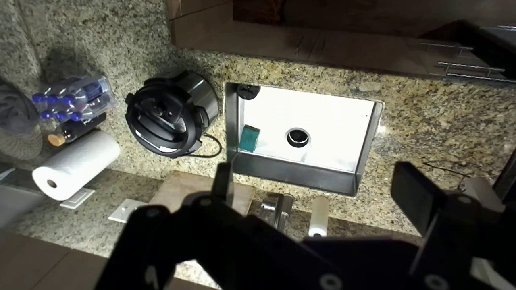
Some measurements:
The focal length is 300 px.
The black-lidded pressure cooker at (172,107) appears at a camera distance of 82.0 cm.
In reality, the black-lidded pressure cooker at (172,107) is 28.6 cm wide.
